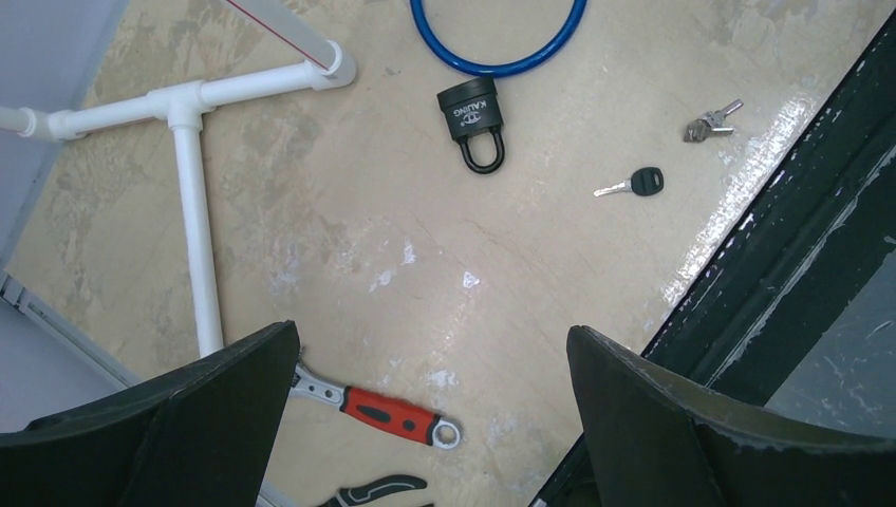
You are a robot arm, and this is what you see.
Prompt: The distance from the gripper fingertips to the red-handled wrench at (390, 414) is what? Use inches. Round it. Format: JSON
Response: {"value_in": 14}

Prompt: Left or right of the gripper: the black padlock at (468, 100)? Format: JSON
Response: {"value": "right"}

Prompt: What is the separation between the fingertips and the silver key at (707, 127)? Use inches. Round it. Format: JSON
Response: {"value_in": 15}

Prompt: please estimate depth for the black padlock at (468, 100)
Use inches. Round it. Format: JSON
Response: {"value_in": 17}

